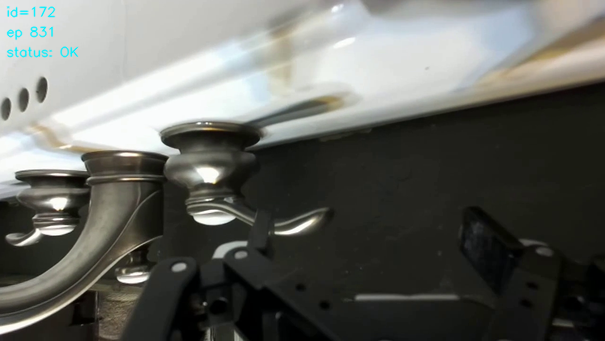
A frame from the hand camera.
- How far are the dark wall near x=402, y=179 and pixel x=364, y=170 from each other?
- 2.7 cm
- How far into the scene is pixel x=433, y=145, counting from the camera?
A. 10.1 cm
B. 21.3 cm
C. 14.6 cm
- B
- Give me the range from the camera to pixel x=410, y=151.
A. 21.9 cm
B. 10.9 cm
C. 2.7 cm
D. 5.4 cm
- A
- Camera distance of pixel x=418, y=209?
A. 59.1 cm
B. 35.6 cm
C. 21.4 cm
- C
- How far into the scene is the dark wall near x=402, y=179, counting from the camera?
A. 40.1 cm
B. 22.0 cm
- B
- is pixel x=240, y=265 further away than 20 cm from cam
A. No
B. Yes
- A
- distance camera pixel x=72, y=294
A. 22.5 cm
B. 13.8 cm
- A
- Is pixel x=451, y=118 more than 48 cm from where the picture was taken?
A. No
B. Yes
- A
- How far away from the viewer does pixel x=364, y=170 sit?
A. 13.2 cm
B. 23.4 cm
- B
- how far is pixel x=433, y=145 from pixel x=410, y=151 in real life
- 1.4 cm
